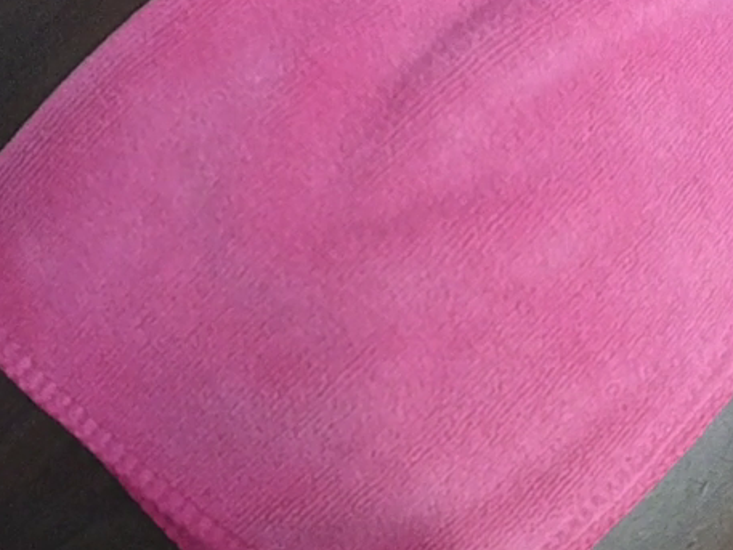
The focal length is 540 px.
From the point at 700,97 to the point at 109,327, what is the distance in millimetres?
139

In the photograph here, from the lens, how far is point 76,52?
10.2 cm

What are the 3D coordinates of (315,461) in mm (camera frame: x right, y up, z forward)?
(-10, -35, 99)

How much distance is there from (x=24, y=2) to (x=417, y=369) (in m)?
0.124

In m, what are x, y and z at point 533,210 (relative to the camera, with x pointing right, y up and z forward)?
(0.033, 0.013, 0.103)

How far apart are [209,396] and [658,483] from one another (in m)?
0.106

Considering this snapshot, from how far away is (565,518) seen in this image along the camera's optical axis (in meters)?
0.103

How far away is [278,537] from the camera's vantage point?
98 millimetres

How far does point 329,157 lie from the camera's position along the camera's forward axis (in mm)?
101

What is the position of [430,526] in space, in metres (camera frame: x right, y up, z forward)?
(0.013, -0.051, 0.100)

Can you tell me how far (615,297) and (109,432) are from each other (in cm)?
10.7

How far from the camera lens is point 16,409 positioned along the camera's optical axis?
10.0cm

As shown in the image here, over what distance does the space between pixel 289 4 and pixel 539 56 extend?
0.170ft

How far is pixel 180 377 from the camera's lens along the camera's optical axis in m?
0.098

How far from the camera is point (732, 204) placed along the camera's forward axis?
0.107 m

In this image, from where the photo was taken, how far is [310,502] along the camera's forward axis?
0.098 m

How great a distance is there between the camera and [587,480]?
10.4 centimetres

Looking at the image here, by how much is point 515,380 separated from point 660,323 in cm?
3.6
